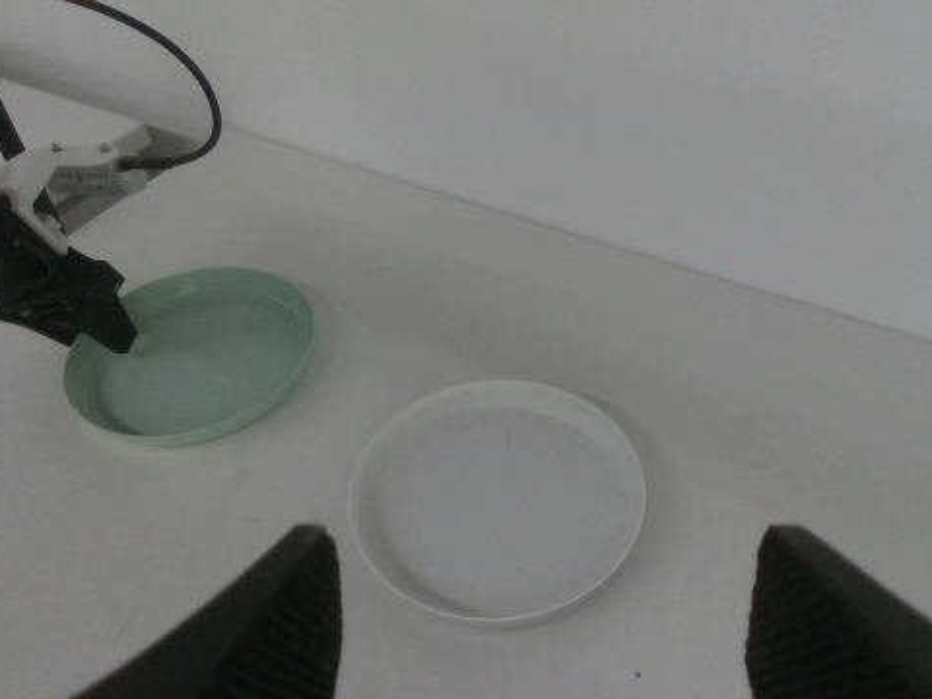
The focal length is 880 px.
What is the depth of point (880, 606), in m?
0.092
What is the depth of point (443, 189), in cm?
82.4
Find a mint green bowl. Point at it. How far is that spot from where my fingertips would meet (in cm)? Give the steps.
Where the fingertips would meet: at (542, 590), depth ≈ 11.9 cm
Mint green bowl: at (210, 369), depth ≈ 66.4 cm
Ahead = object depth − fingertip depth = 66.4 − 11.9 = 54.5 cm
Right of the fingertips ≈ -21.7 cm
Down from the fingertips ≈ -2.0 cm
Straight-line distance = √(ahead² + right² + down²) = √(54.5² + (-21.7)² + (-2.0)²) = 58.7 cm
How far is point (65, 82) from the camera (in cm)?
107.1
